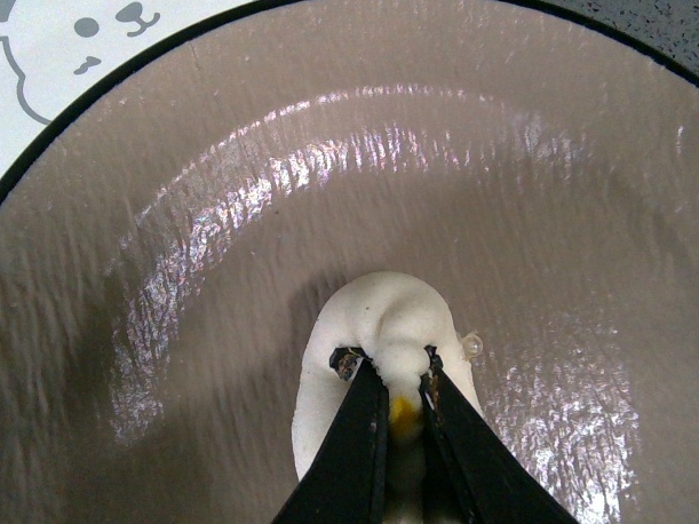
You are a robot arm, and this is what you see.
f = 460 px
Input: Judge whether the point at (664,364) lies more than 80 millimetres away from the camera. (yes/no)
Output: yes
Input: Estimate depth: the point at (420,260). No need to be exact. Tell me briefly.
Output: Around 126 millimetres.
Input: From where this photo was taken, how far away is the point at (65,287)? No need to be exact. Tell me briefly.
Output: Approximately 110 millimetres.
